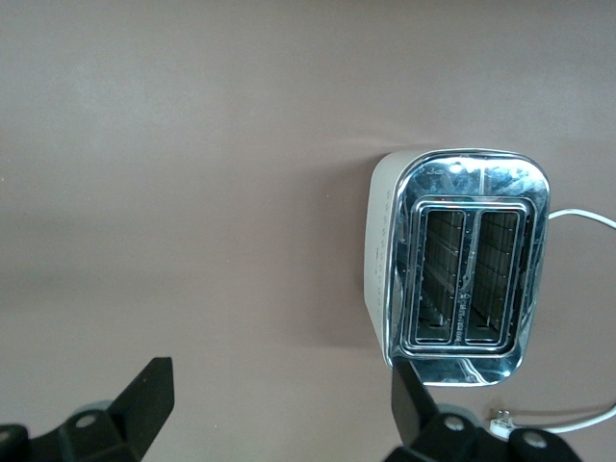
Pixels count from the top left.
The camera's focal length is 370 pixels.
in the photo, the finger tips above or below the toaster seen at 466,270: below
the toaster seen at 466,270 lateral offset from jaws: right 168mm
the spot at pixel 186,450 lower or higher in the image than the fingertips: lower
